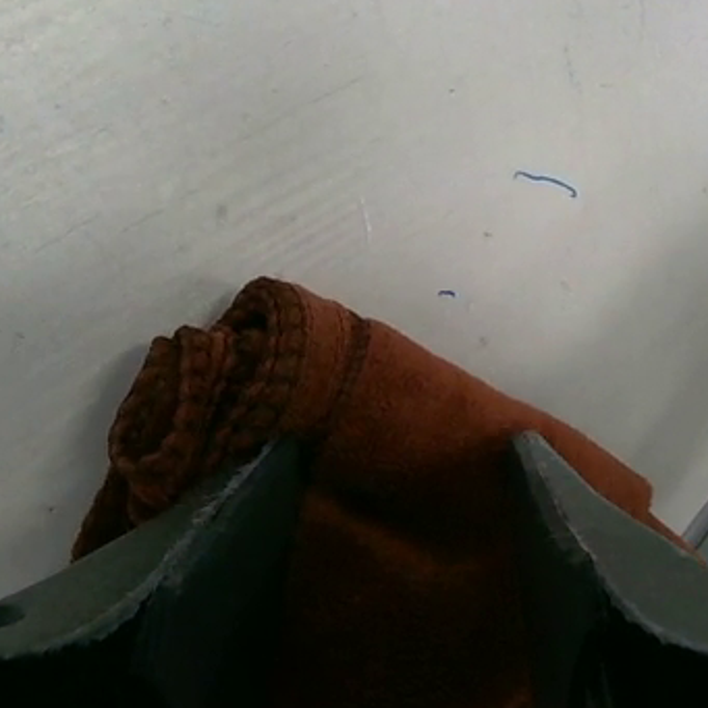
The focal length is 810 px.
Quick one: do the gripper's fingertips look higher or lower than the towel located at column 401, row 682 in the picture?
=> higher
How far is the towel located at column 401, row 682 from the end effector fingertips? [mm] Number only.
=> 42
